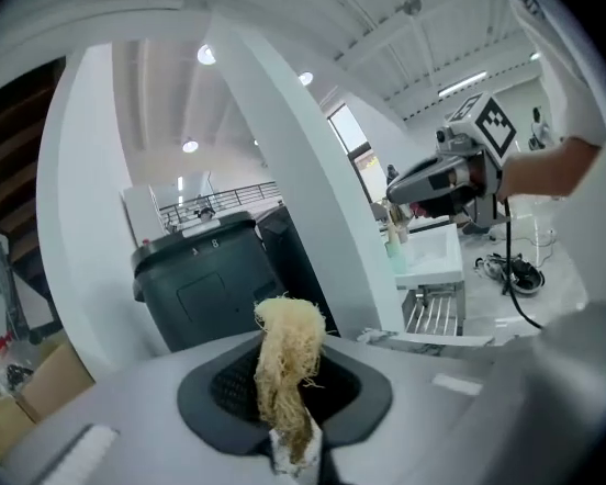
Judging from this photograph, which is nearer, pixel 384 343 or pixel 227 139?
pixel 384 343

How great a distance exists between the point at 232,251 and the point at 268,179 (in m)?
6.14

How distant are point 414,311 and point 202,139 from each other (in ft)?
19.51

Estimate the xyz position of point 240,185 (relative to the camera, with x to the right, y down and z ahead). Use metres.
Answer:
(-2.203, -2.081, 5.585)

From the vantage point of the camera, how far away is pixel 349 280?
0.59 meters

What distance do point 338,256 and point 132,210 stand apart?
1693 mm

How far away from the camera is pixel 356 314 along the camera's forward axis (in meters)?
0.63

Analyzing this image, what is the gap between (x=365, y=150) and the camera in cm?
509.6

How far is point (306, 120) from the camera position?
1.710 ft

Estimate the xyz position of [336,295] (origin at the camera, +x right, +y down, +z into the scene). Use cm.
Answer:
(14.3, 22.1, 67.2)

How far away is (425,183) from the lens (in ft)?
0.56

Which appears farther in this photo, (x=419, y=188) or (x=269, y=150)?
(x=269, y=150)

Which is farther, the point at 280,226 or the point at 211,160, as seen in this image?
the point at 211,160

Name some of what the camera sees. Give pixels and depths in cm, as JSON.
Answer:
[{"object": "dark bin", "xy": [204, 281], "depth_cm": 48.6}]

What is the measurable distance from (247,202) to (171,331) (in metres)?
5.97

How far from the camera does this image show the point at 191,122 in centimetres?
316.6

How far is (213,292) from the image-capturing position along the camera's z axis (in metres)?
0.49

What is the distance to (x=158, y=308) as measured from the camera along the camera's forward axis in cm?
38.7
